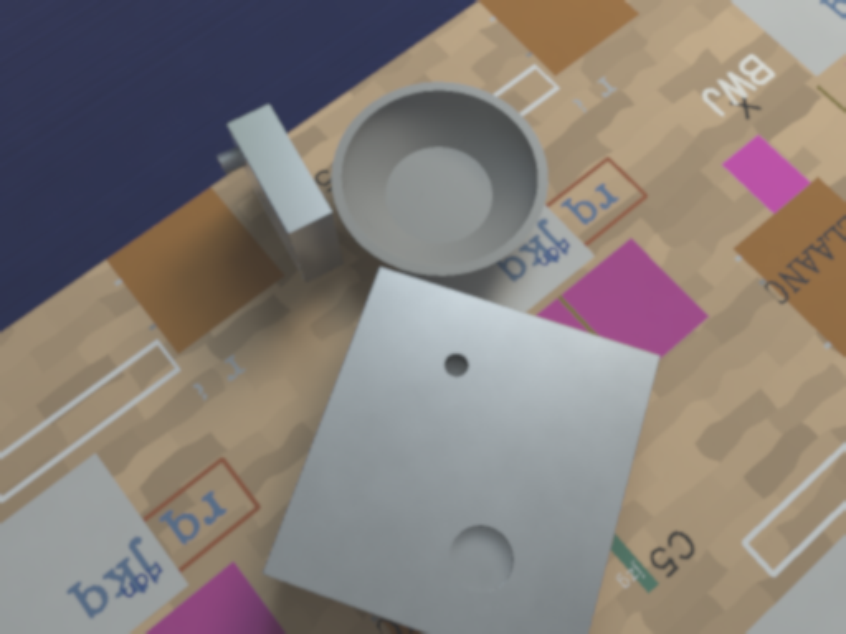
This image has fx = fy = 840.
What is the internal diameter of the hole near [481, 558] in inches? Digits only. 1.0
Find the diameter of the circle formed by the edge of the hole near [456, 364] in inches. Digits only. 0.4
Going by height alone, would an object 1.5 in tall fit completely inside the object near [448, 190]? No.
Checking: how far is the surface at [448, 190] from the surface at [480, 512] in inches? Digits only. 6.6
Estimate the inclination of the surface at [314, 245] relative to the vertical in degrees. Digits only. 0
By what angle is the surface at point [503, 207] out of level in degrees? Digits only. 37
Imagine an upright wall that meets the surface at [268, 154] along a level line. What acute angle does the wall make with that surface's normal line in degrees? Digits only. 0
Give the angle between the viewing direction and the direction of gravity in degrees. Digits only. 19
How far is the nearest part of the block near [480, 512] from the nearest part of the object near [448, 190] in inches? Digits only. 0.3
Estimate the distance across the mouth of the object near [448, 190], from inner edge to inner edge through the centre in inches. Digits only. 3.8
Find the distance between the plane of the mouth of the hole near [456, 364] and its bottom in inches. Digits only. 0.4
